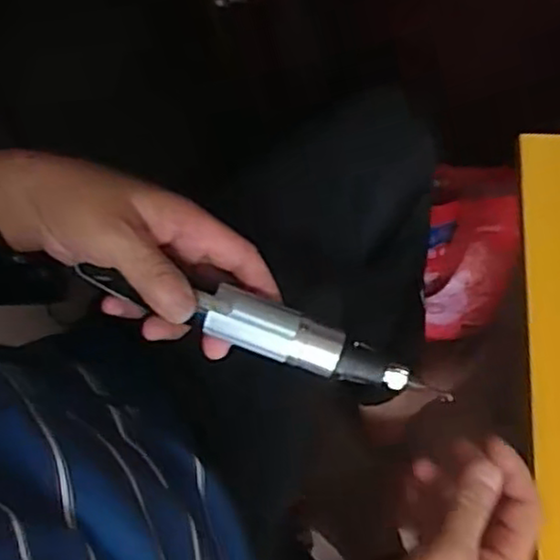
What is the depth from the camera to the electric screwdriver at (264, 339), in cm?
41.7
